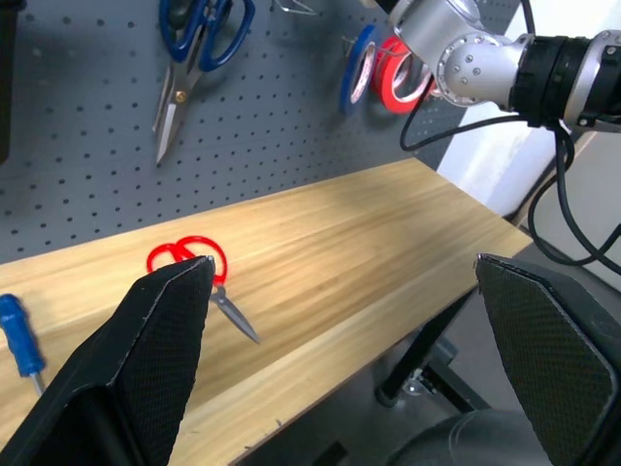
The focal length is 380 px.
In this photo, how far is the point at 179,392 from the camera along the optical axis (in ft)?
0.25

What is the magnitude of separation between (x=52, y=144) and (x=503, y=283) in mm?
384

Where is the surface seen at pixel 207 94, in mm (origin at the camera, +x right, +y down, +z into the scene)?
(-107, -151, 405)

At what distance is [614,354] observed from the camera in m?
0.06

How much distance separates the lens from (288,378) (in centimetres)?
37.1

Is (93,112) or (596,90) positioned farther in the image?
(93,112)

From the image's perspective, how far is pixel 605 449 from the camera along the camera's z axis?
0.06 m

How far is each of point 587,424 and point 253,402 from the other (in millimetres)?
321

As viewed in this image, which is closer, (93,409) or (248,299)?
(93,409)

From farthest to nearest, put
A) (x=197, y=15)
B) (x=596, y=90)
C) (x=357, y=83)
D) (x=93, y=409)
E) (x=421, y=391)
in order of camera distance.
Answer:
(x=421, y=391) → (x=357, y=83) → (x=197, y=15) → (x=596, y=90) → (x=93, y=409)

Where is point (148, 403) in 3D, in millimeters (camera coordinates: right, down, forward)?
(-28, 29, 66)

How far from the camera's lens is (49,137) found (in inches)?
13.20

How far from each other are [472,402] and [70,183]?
0.93 m

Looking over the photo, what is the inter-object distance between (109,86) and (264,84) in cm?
17.0

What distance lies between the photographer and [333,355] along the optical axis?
402mm

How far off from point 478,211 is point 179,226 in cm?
53.9

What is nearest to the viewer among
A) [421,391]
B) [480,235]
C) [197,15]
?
[197,15]

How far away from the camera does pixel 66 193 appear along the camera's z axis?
15.01 inches

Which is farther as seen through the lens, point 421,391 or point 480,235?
point 421,391

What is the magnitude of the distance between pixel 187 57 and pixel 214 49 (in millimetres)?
39

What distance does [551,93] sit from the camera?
27.7 centimetres

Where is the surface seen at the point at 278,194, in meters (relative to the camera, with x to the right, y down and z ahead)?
(-0.044, -0.064, 0.591)

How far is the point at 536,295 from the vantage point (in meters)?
0.08
